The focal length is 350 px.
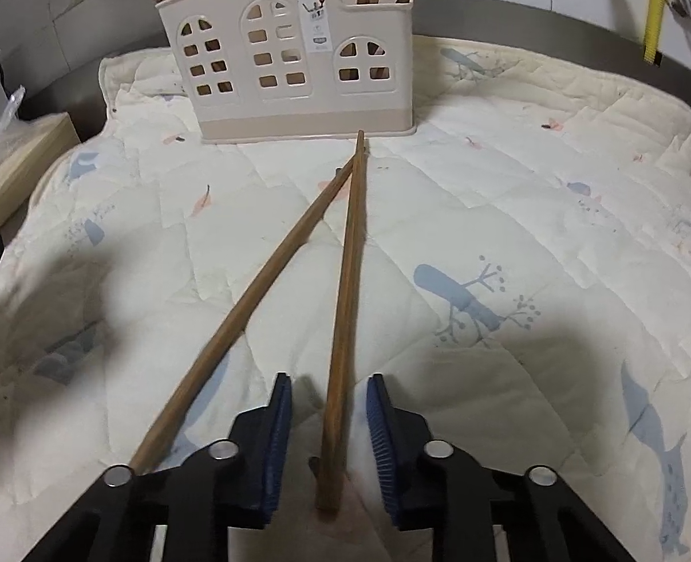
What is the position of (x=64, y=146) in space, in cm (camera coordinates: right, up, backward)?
(-40.6, 20.5, -36.6)

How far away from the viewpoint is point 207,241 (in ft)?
0.639

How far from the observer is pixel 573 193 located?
0.201 m

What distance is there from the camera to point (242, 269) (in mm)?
176

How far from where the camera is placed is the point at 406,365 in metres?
0.133

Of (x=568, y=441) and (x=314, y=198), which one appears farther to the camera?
(x=314, y=198)

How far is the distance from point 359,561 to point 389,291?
4.37 inches

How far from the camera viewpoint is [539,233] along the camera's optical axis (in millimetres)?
176

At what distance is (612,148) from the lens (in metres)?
0.248

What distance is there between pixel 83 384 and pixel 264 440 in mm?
120

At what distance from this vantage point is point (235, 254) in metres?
0.184

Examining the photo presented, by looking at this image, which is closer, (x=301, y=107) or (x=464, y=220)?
(x=464, y=220)

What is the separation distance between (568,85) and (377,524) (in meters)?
0.385

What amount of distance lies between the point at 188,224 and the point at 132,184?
106 millimetres

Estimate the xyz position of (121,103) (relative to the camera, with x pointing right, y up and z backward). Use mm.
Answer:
(-292, 241, -354)

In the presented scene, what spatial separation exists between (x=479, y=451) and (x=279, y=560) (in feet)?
0.254

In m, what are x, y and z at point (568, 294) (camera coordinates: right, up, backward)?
(0.109, -0.005, -0.147)

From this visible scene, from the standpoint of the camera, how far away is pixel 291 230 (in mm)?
193

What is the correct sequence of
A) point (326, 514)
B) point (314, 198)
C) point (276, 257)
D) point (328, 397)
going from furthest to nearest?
point (314, 198)
point (276, 257)
point (328, 397)
point (326, 514)

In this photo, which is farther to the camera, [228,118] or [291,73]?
[228,118]

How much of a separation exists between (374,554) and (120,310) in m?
0.171

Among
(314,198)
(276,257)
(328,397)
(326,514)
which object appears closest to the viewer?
(326,514)

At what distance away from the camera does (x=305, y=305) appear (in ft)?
0.512
